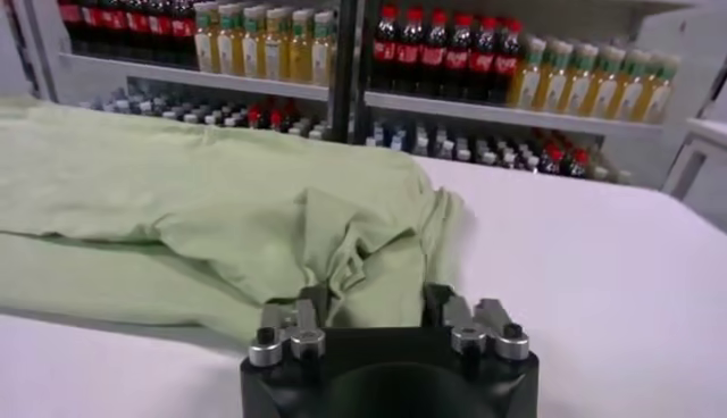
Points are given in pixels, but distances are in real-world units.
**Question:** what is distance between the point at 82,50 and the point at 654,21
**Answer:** approximately 188.6 cm

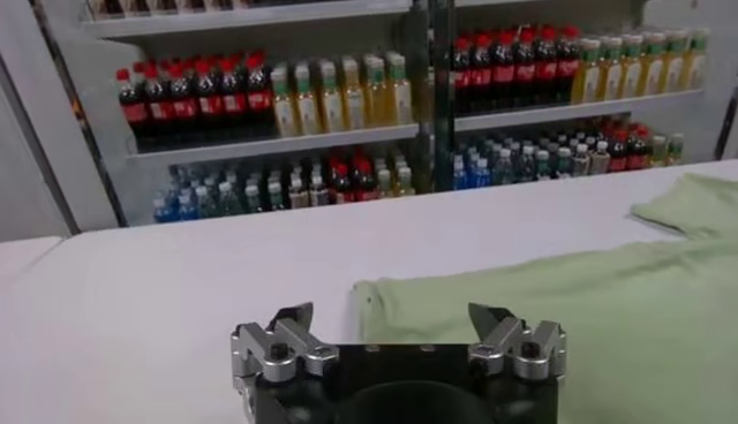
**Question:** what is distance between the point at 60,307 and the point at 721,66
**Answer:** approximately 178.4 cm

